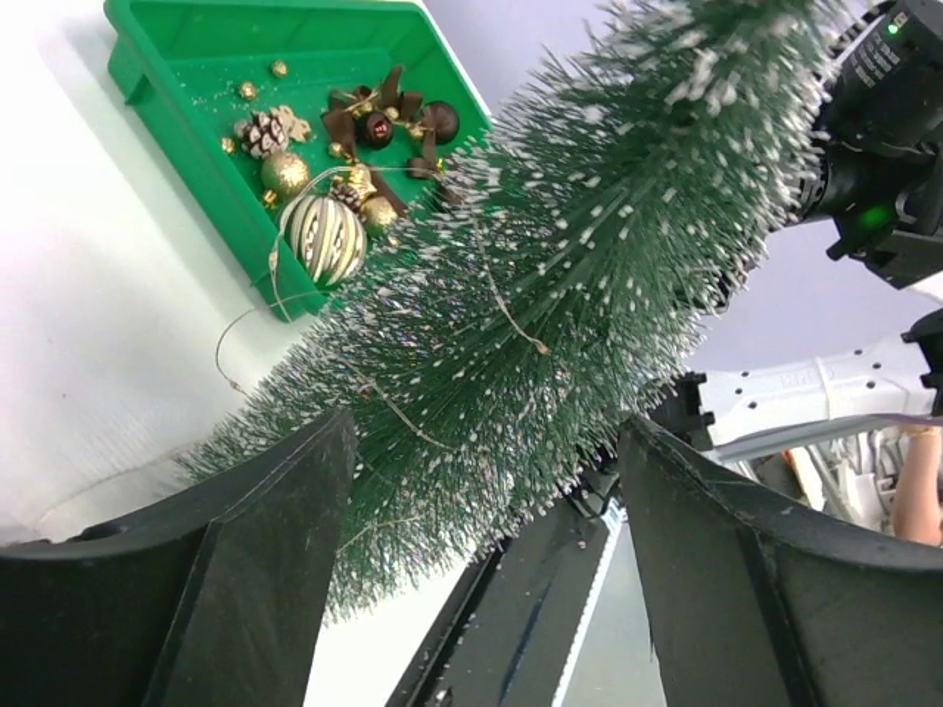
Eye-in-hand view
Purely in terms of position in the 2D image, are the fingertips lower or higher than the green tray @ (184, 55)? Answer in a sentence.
In the 2D image, the fingertips appear lower than the green tray @ (184, 55).

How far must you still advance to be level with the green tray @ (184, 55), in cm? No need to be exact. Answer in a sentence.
Moving straight along its axis, the tool tip reaches the level of the green tray after 38 centimetres.

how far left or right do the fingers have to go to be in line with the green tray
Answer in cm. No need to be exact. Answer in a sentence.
To be in line with the green tray, the fingertips should slide 23 centimetres left.

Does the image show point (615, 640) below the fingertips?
Yes.

